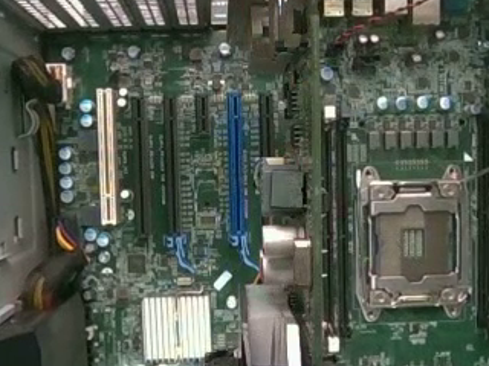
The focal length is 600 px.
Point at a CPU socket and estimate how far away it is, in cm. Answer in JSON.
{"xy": [413, 247], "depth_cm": 39.7}
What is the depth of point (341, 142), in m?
0.391
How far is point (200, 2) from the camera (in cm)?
32.7
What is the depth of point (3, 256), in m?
0.310
